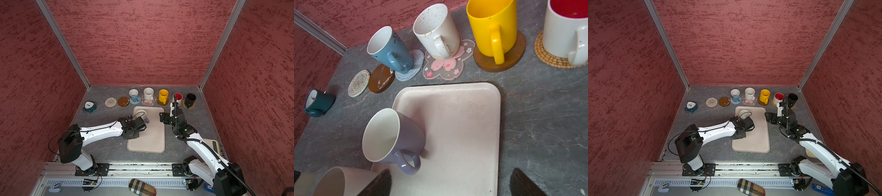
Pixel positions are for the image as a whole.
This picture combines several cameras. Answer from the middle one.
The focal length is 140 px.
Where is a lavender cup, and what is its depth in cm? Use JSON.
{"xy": [402, 140], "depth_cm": 23.3}
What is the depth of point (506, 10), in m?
0.213
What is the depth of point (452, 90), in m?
0.325
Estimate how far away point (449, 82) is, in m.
0.342
